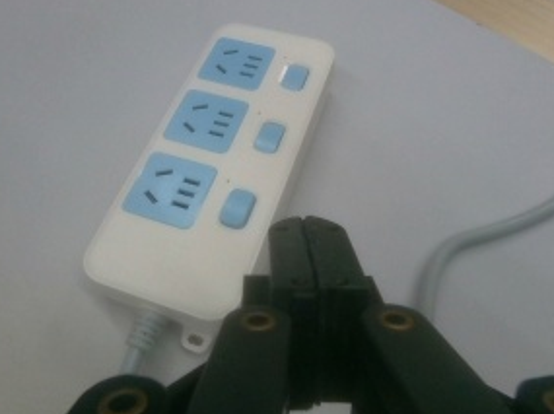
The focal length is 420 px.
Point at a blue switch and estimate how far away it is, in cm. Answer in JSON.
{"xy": [240, 205], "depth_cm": 18.6}
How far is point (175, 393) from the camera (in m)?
0.06
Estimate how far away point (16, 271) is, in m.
0.21
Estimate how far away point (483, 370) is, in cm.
18.2
